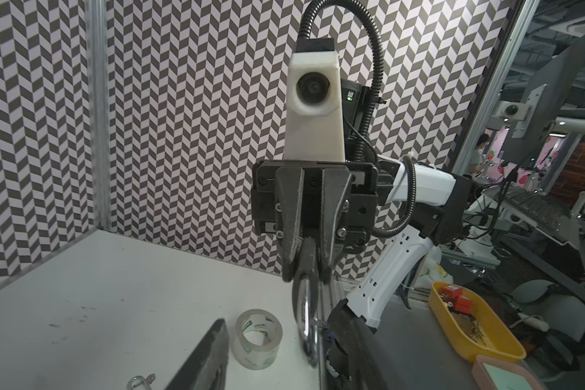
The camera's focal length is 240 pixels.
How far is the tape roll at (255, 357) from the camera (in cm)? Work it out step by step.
True size ≈ 9.2 cm
Opposite edges: (234, 336), (280, 342)
Size in pixels = √((280 − 234)² + (342 − 336)²) = 46 px
Distance = focal length × true size ÷ size in pixels = 240 × 9.2 ÷ 46 = 48.0 cm
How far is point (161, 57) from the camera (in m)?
0.67
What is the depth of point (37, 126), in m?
0.56
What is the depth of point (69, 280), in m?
0.58
